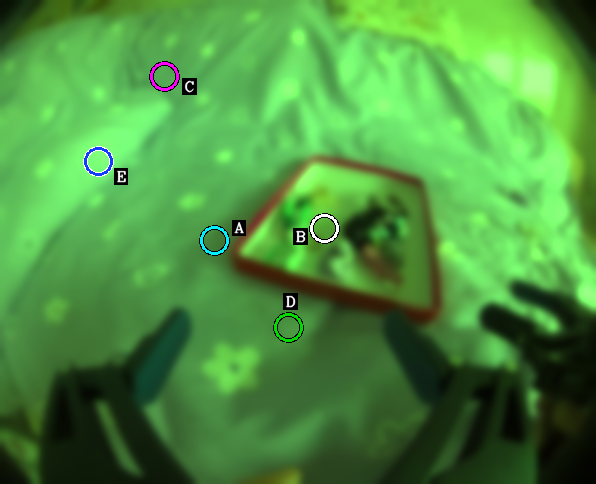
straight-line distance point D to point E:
0.474 meters
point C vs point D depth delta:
0.278 meters
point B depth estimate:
0.291 meters
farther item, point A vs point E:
Point E
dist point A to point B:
0.138 meters
